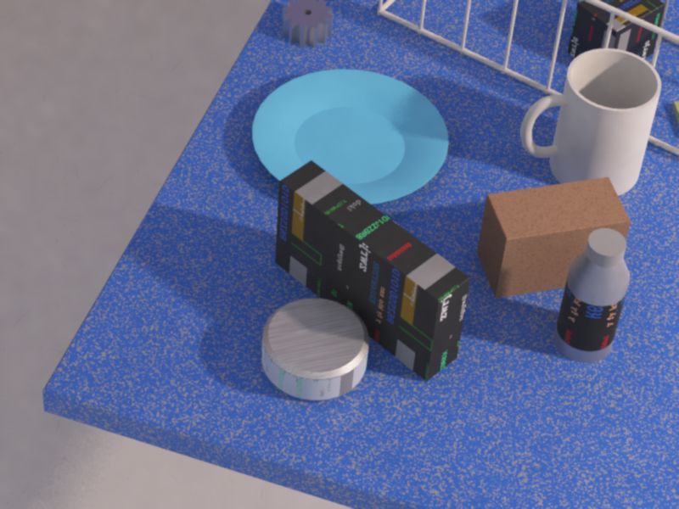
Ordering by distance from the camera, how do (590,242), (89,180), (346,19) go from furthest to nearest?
(89,180), (346,19), (590,242)

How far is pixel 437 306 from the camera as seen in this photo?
4.544ft

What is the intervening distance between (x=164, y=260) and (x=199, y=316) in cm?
7.0

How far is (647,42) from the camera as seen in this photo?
1.725 meters

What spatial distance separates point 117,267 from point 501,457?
364 mm

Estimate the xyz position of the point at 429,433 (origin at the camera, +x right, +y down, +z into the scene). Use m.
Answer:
(0.071, 0.141, 1.418)

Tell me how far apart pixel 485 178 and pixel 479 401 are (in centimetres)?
25.6

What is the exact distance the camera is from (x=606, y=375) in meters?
1.469

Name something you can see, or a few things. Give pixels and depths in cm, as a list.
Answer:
- can (315,349): 142.4 cm
- box (371,269): 142.6 cm

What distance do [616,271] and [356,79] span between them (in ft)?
1.235

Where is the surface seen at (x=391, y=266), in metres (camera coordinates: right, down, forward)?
(0.041, 0.010, 1.403)

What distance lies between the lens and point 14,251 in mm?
2489

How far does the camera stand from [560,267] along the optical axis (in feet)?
4.954

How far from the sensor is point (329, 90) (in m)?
1.668

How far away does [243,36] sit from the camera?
282.8 cm

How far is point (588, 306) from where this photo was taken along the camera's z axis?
4.683 ft

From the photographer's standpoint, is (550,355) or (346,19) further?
(346,19)

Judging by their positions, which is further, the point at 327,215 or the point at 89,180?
the point at 89,180
